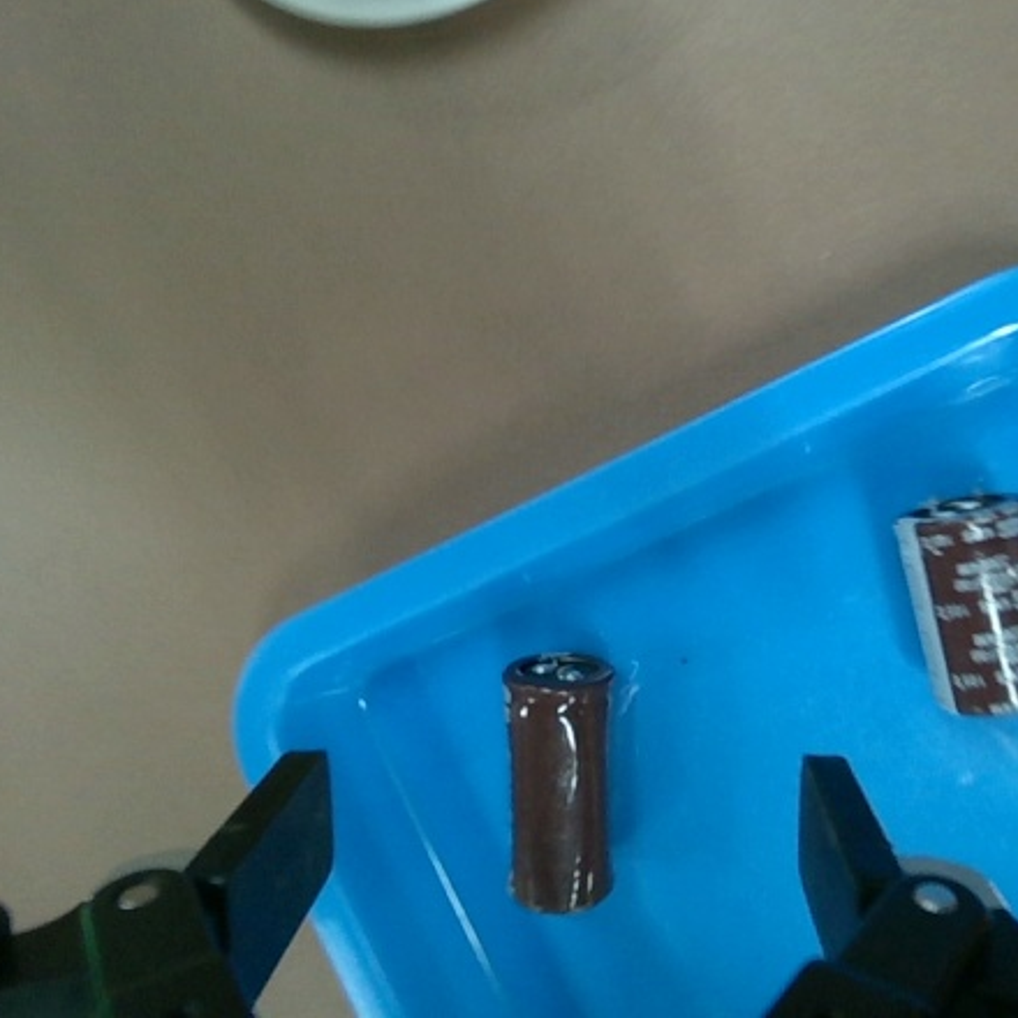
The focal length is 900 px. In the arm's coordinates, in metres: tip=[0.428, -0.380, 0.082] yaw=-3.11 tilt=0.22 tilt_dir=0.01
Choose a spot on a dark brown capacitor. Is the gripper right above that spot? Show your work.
Dark brown capacitor: at (554, 692)
Where the gripper would land: (650, 676)
Offset right in the image ≈ -0.019 m
Offset up in the image ≈ 0.003 m
Image right, in the arm's axes = (cos(yaw), sin(yaw)) = (cos(-3.11), sin(-3.11)) = (-1.000, -0.032)
Image up, in the arm's axes = (-sin(yaw), cos(yaw)) = (0.032, -1.000)
Move = offset right * image right + offset up * image up = -0.019 * (-1.000, -0.032) + 0.003 * (0.032, -1.000) = (0.019, -0.002) m
Goal = tip + move = (0.428, -0.380) + (0.019, -0.002) = (0.447, -0.382) m
Length of the move = sqrt(0.019^2 + (-0.002)^2) = 0.019 m
Lined up (within 0.02 m)? 0.019 < 0.02, so yes
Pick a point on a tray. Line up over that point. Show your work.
Tray: at (723, 561)
Where the gripper would land: (650, 676)
Offset right in the image ≈ 0.020 m
Offset up in the image ≈ 0.032 m
Image right, in the arm's axes = (cos(yaw), sin(yaw)) = (cos(-3.11), sin(-3.11)) = (-1.000, -0.032)
Image up, in the arm's axes = (-sin(yaw), cos(yaw)) = (0.032, -1.000)
Move = offset right * image right + offset up * image up = 0.020 * (-1.000, -0.032) + 0.032 * (0.032, -1.000) = (-0.019, -0.033) m
Goal = tip + move = (0.428, -0.380) + (-0.019, -0.033) = (0.409, -0.413) m
Length of the move = sqrt((-0.019)^2 + (-0.033)^2) = 0.038 m
Already lined up (within 0.02 m)? 0.038 >= 0.02, so no
